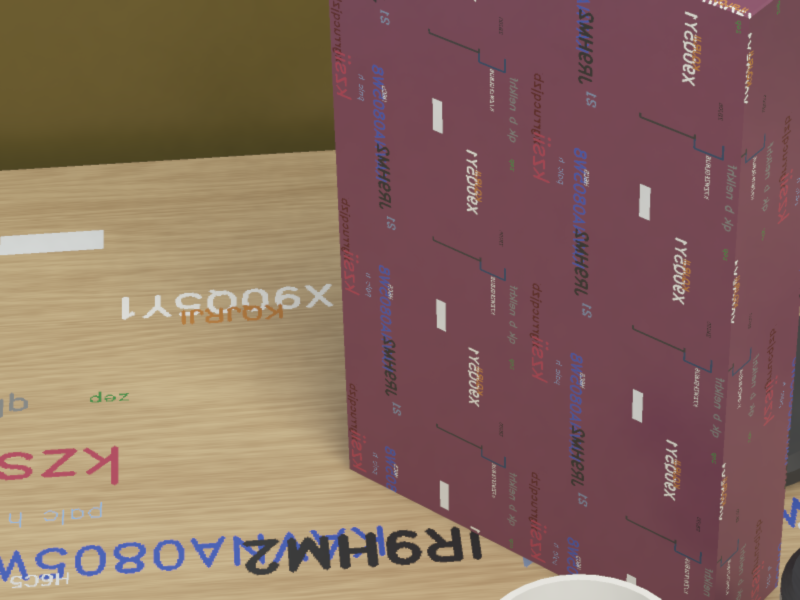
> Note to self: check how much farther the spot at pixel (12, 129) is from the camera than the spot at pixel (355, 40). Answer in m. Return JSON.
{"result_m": 0.36}
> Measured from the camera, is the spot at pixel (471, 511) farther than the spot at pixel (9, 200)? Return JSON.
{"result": false}
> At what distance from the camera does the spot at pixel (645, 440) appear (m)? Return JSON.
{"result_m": 1.17}
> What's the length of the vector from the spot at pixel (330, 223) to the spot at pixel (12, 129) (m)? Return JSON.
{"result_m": 0.19}
